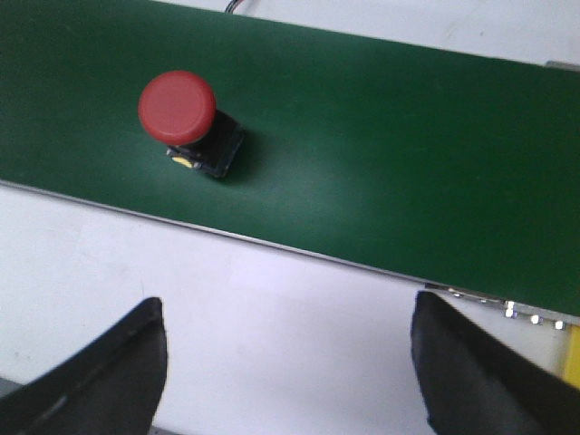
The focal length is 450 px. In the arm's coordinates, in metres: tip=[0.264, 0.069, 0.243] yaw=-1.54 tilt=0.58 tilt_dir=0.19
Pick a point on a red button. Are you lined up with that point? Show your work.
Red button: pixel (187, 117)
Going straight down, the gripper lands at: (329, 312)
Error right in the image ≈ -0.057 m
Error up in the image ≈ 0.093 m
Image right, in the arm's axes = (cos(yaw), sin(yaw)) = (cos(-1.54), sin(-1.54)) = (0.031, -1.000)
Image up, in the arm's axes = (-sin(yaw), cos(yaw)) = (1.000, 0.031)
Move = error right · image right + error up · image up = -0.057 · (0.031, -1.000) + 0.093 · (1.000, 0.031) = (0.091, 0.060) m
Target = tip + move = (0.264, 0.069) + (0.091, 0.060) = (0.355, 0.129) m
Distance to move = √(0.091² + 0.060²) = 0.109 m
Lined up (within 0.02 m)? 0.109 ≥ 0.02, so no
